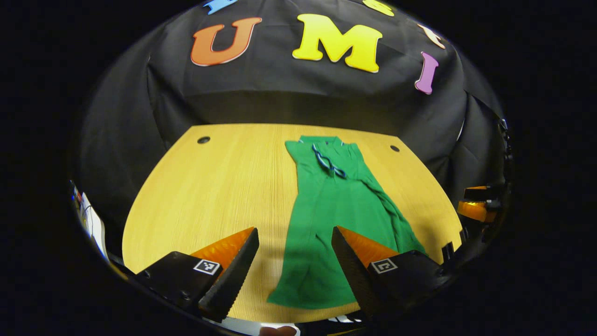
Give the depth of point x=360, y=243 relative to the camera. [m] 0.109
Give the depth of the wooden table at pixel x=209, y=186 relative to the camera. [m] 0.333
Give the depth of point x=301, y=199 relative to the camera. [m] 0.333
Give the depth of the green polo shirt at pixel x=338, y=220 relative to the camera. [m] 0.301
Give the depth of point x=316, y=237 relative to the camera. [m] 0.268
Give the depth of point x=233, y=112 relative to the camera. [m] 0.525
